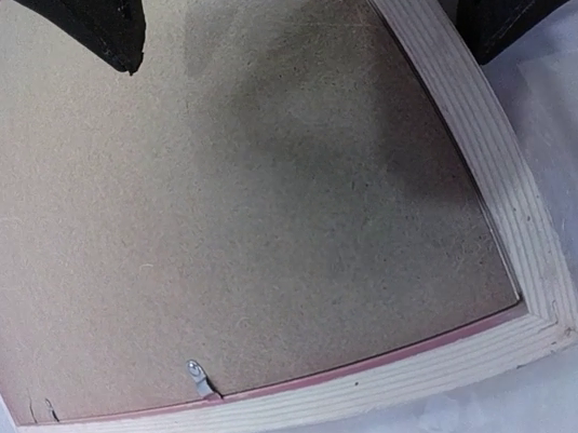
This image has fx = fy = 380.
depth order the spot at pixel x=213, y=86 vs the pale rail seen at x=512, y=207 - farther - The spot at pixel x=213, y=86.
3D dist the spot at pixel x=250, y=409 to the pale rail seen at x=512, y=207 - 0.118 m.
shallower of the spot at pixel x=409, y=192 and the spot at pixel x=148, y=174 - The spot at pixel x=409, y=192.
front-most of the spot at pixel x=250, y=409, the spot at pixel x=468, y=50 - The spot at pixel x=468, y=50.
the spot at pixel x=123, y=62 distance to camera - 0.087 m.
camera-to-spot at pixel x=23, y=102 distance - 0.190 m.
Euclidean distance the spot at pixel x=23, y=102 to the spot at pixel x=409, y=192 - 0.226 m.
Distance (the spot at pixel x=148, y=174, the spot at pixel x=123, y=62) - 0.066 m.
